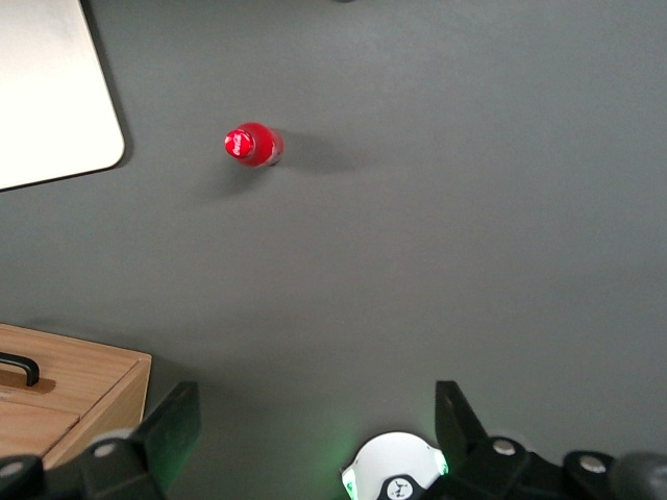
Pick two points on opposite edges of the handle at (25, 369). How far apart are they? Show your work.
Physical size ≈ 5.5 cm
Edge pixels: (6, 353), (37, 379)
Apparent size = √((37 − 6)² + (379 − 353)²) = 40 px
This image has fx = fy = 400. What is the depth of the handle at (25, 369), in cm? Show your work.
Distance = focal length × physical size ÷ apparent size = 400 × 5.5 ÷ 40 = 55.0 cm
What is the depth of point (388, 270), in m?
0.643
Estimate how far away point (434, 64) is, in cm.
57.6
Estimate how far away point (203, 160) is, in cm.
59.0
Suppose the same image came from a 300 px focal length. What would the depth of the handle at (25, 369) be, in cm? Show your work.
Distance = focal length × physical size ÷ apparent size = 300 × 5.5 ÷ 40 = 41.2 cm
